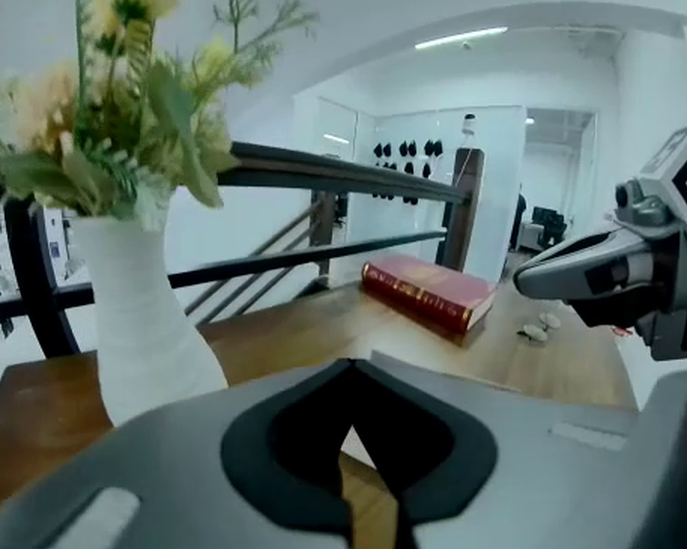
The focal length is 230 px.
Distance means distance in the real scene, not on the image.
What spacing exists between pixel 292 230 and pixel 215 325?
1.912 meters

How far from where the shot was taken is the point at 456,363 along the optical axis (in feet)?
1.000

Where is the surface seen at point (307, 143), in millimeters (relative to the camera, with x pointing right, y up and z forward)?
(-500, 1773, 2770)

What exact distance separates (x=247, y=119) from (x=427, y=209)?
10.975 feet

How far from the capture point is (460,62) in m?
2.143

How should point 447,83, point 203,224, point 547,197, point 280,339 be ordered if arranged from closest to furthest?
point 280,339 < point 203,224 < point 447,83 < point 547,197

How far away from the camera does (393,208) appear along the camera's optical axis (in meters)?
3.787

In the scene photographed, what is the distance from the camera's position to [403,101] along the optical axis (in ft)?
9.983

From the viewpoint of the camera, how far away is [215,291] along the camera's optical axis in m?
1.789

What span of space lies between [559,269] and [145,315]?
0.274 metres

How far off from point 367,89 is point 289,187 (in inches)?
158.81

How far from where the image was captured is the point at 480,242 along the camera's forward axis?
9.367ft

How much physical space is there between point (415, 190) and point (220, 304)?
1805 millimetres

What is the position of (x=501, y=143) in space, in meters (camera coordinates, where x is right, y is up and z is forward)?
(2.068, 1.678, 2.306)

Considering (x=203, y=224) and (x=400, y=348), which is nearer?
(x=400, y=348)

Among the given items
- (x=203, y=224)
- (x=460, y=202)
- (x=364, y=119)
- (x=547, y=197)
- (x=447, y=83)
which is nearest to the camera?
(x=460, y=202)

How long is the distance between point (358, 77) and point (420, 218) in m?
2.575

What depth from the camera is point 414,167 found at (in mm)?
3302

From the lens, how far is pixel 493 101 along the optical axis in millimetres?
2178

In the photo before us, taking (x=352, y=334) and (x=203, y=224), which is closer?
(x=352, y=334)

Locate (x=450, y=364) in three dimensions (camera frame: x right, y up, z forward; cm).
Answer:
(15.3, -13.3, 30.2)

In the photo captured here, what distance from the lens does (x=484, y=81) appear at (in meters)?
2.109

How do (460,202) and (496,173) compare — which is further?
(496,173)
